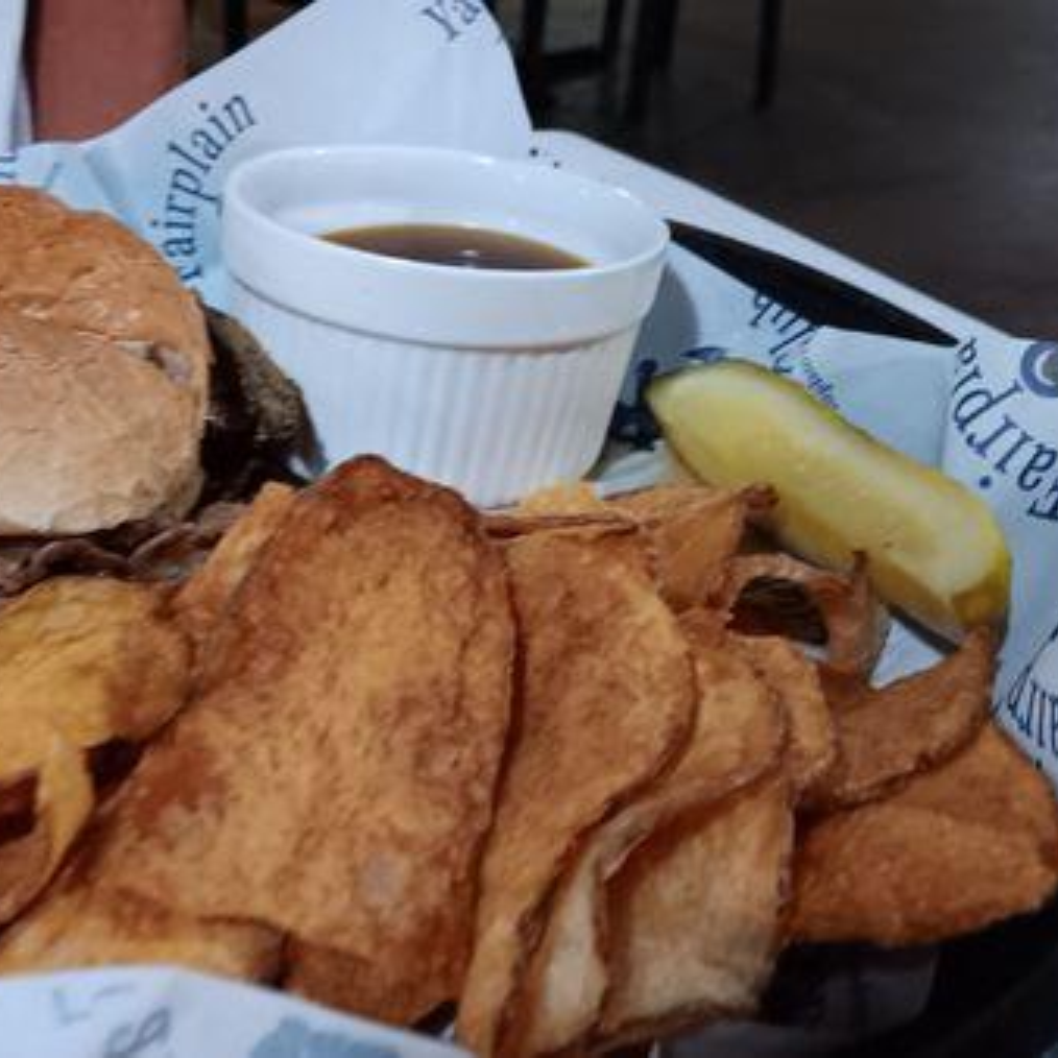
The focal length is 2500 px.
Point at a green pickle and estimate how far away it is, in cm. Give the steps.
Position in the image: (840, 493)
Endpoints: (665, 377), (1009, 602)
Span in the image = sqrt((1009 - 665)^2 + (602 - 377)^2) = 411 px
Actual span ≈ 6.8 cm
Depth = focal length * actual span / span in the image = 2500 * 6.8 / 411 = 41.4 cm
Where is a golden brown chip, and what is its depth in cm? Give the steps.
Position in the image: (339, 740)
Endpoints: (295, 971), (421, 483)
Span in the image = sqrt((421 - 295)^2 + (971 - 483)^2) = 504 px
Actual span ≈ 6.6 cm
Depth = focal length * actual span / span in the image = 2500 * 6.6 / 504 = 32.7 cm
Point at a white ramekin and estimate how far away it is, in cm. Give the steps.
Position in the image: (442, 323)
Endpoints: (223, 233), (624, 374)
Span in the image = sqrt((624 - 223)^2 + (374 - 233)^2) = 425 px
Actual span ≈ 7.5 cm
Depth = focal length * actual span / span in the image = 2500 * 7.5 / 425 = 44.1 cm
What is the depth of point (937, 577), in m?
0.39
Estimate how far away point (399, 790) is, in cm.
32.0
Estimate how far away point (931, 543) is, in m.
0.40
